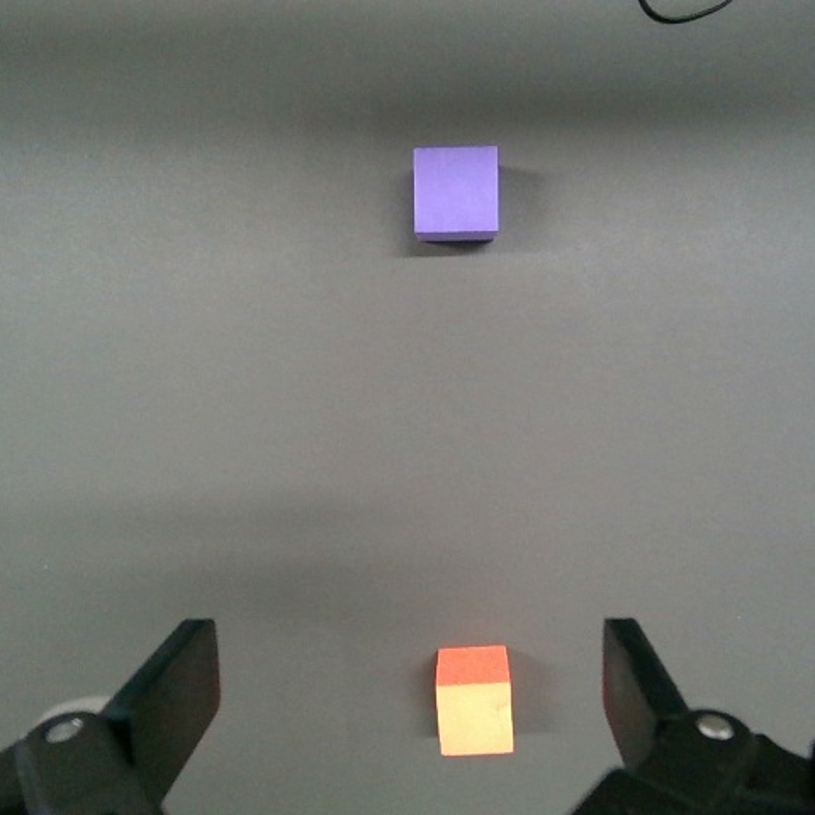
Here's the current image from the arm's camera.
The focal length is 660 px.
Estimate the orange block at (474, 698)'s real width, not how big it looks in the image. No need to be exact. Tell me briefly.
61 millimetres or so.

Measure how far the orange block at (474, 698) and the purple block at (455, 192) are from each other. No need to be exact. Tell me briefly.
Somewhere around 392 millimetres.

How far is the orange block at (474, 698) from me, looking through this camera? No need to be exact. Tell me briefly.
525 millimetres from the camera.

